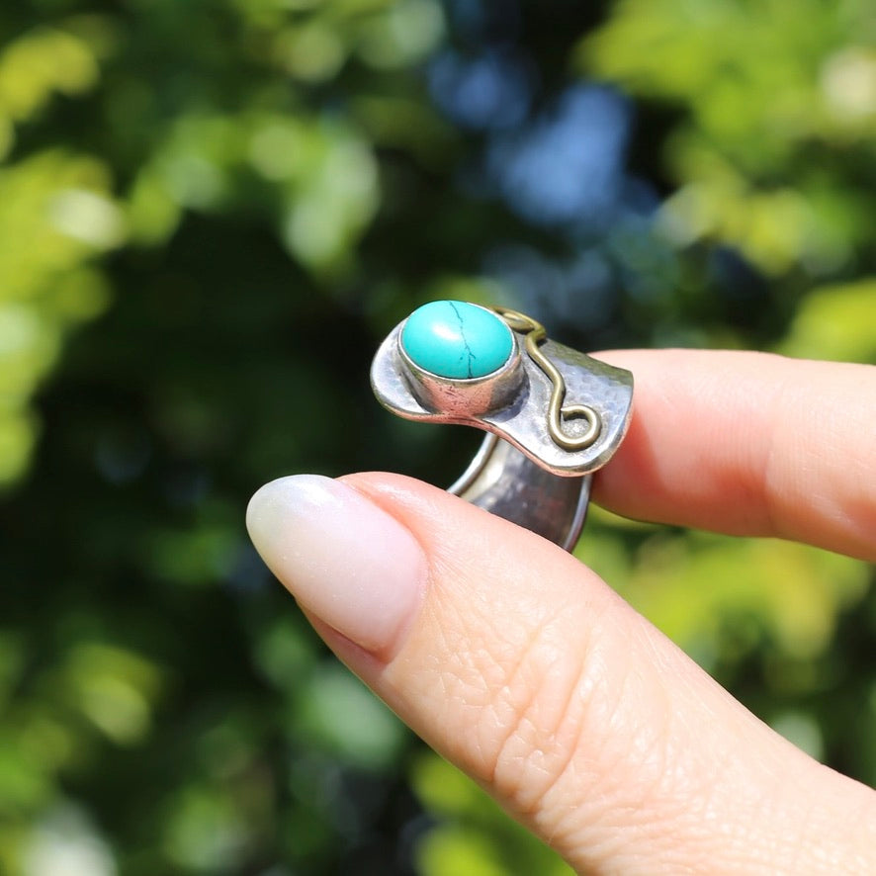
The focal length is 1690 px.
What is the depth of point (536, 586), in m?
0.129
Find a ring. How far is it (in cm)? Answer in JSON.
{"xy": [511, 407], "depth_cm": 14.3}
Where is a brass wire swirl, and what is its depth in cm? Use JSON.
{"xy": [556, 383], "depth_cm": 14.4}
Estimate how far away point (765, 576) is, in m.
0.179
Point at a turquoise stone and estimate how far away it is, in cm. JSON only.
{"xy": [457, 340], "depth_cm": 13.9}
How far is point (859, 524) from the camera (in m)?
0.157
